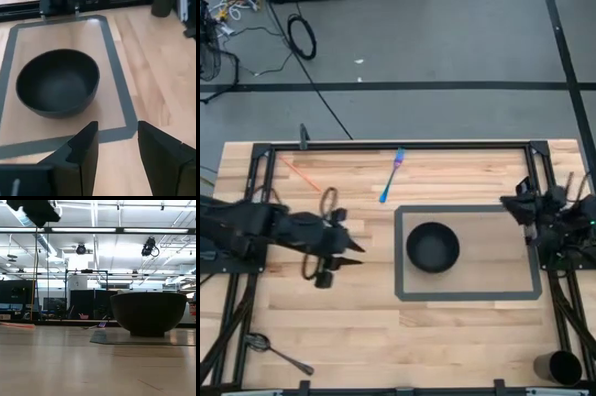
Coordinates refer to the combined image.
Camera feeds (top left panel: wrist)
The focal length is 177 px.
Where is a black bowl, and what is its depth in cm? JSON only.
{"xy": [58, 82], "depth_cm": 36.6}
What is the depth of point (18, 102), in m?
0.379
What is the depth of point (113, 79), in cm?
40.7
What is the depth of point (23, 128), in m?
0.343
